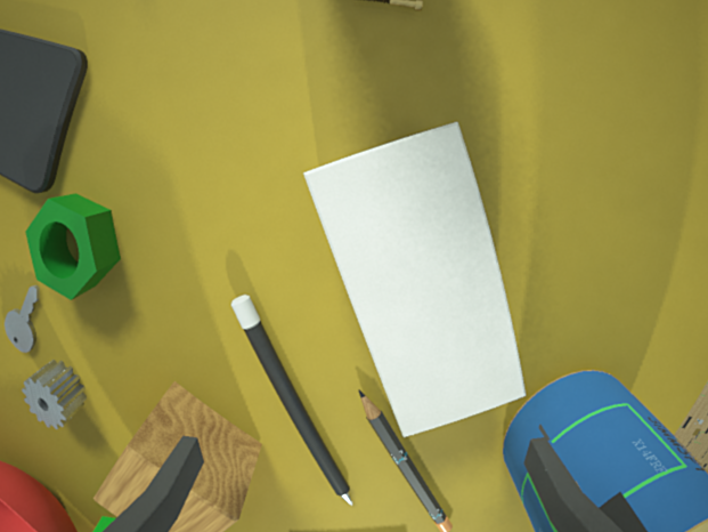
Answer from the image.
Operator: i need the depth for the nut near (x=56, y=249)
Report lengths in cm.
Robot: 15.1 cm.
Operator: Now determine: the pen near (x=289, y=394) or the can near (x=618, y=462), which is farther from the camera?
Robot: The pen.
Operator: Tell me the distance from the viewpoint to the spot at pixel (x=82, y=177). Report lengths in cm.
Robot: 15.1 cm.
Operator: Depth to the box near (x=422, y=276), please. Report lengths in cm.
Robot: 11.5 cm.
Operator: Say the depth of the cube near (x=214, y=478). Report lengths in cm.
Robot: 14.5 cm.
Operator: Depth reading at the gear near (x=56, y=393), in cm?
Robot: 15.8 cm.
